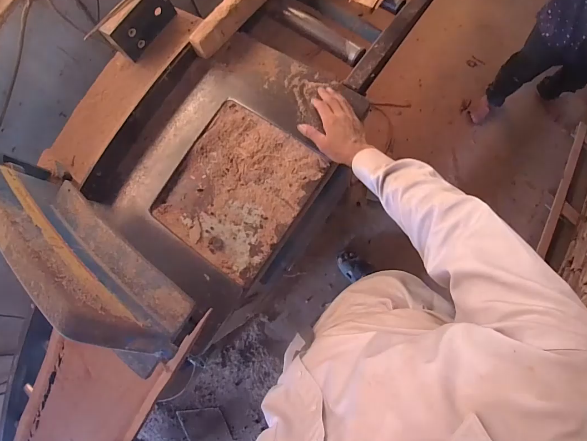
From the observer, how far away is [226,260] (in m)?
0.687

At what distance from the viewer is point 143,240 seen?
687mm

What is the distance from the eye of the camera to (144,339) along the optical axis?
1.536 feet

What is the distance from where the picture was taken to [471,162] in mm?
1556

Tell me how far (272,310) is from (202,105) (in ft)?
3.526

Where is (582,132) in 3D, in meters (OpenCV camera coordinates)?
(1.634, -0.471, 1.365)

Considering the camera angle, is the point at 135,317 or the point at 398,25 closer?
the point at 135,317

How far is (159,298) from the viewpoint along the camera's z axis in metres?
0.521

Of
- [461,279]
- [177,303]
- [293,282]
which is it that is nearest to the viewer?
[461,279]

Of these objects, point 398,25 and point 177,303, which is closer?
point 177,303

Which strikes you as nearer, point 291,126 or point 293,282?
point 291,126

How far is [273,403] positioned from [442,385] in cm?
29.7

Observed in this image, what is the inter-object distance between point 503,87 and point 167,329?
169.4 centimetres

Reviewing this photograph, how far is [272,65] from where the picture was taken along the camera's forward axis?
71.5 centimetres

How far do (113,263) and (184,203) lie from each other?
226mm

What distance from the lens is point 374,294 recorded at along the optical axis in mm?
594

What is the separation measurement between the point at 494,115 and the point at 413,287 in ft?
4.803

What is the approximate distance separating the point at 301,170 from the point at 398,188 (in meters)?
0.249

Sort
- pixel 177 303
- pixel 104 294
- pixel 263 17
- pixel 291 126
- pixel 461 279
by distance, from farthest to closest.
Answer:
pixel 263 17 → pixel 291 126 → pixel 177 303 → pixel 104 294 → pixel 461 279

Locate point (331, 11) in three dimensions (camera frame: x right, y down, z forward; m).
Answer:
(0.092, -0.524, 0.741)

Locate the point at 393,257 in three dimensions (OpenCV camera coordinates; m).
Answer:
(0.443, 0.167, 1.461)

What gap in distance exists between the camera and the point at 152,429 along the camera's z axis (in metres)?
1.585

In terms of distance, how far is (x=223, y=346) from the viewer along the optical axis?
1552 mm
